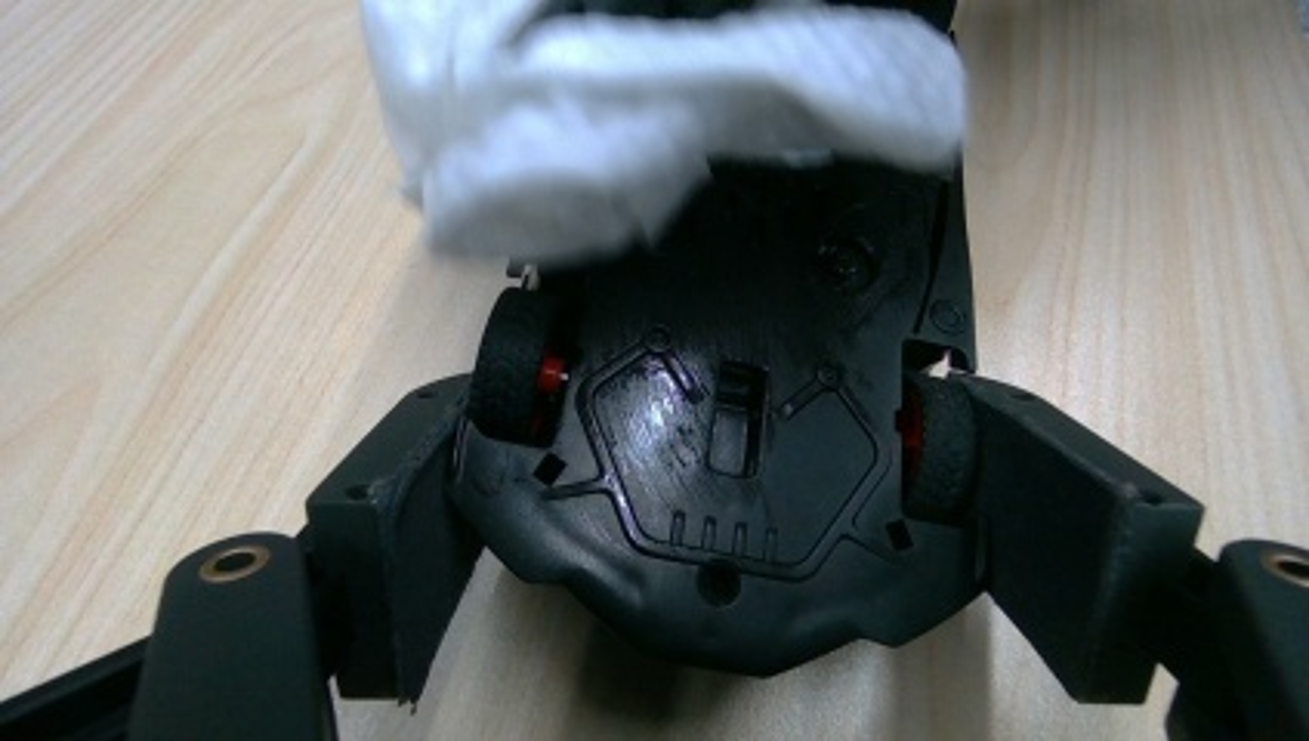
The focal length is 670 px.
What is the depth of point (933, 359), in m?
0.088
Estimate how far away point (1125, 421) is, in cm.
11.4
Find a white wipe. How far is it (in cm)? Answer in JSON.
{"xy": [649, 106], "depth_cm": 6.5}
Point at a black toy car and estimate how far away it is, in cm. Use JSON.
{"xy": [727, 464], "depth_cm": 7.6}
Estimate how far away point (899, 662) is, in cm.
9.8
